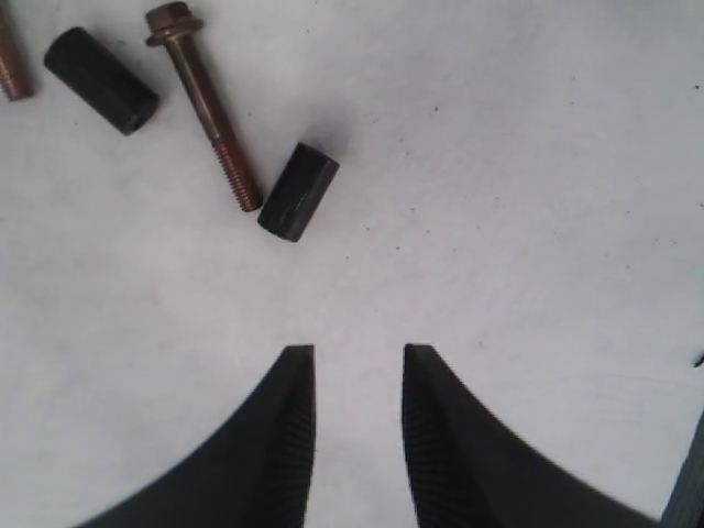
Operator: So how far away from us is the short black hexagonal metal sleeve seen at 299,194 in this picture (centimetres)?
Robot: About 19.7 cm from the camera.
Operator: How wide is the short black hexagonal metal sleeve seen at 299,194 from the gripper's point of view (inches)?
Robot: Best guess: 0.7 in.
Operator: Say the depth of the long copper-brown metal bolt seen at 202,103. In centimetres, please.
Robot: Somewhere near 19.0 cm.
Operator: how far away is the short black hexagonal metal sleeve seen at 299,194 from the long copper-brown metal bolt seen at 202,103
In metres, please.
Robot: It's about 0.046 m.
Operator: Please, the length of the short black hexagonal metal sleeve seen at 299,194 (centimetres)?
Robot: 3.5 cm, roughly.
